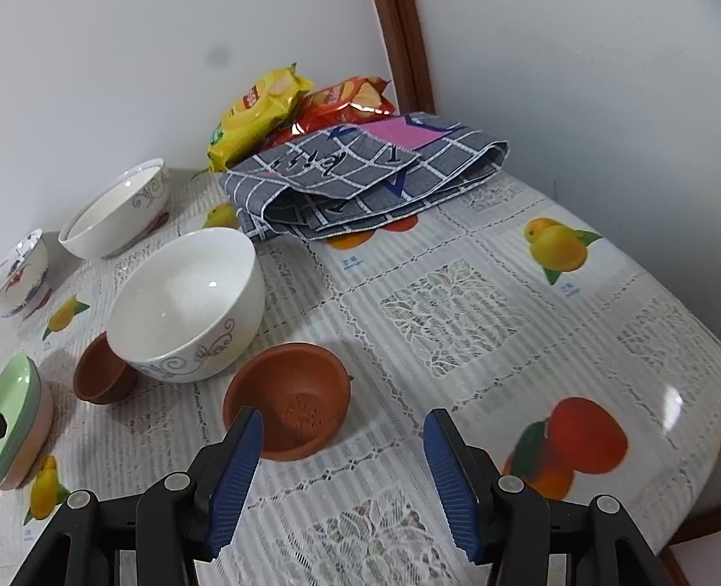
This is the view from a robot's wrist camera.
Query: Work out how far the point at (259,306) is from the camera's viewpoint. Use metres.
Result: 0.215 m
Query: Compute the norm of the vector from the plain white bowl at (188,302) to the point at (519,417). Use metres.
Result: 0.252 m
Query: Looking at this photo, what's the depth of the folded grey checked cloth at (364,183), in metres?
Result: 0.309 m
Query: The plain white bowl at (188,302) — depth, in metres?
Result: 0.260 m
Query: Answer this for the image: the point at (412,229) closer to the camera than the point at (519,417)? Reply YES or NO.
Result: NO
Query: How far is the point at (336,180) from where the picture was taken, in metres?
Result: 0.324 m
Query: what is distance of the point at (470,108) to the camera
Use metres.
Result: 0.501 m
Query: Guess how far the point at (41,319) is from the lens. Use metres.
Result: 0.347 m
